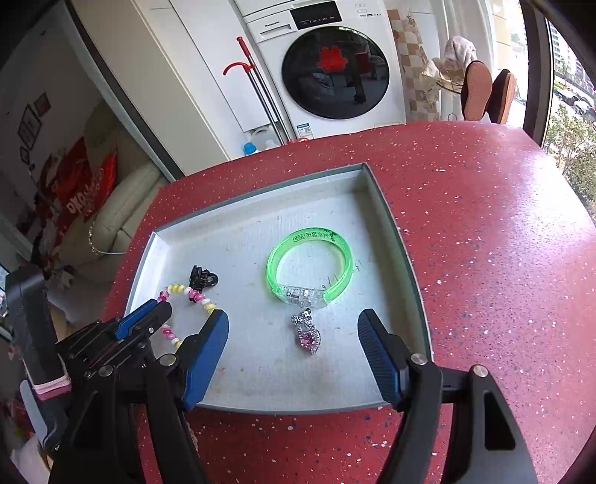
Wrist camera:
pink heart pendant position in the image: <307, 334>
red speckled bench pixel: <486, 230>
